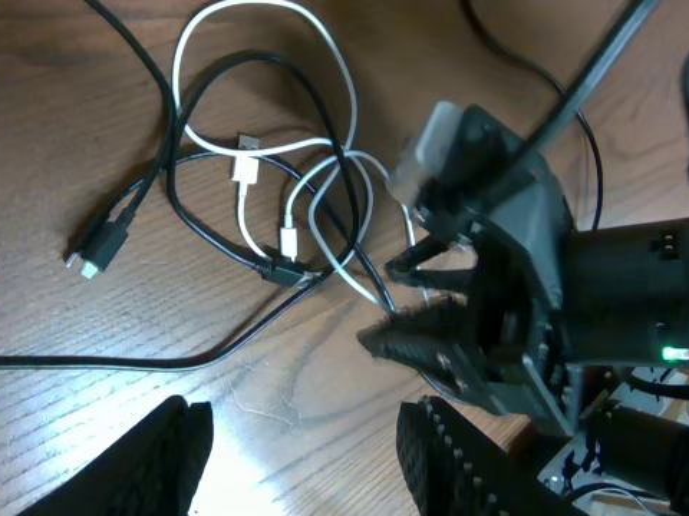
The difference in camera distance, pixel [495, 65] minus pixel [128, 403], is 15 cm.
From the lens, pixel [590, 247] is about 19 cm away.
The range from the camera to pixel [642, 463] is 39 cm.
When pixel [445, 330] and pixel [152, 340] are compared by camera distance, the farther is pixel [152, 340].
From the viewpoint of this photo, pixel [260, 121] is 27 cm away.
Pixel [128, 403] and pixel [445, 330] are 16 cm apart.
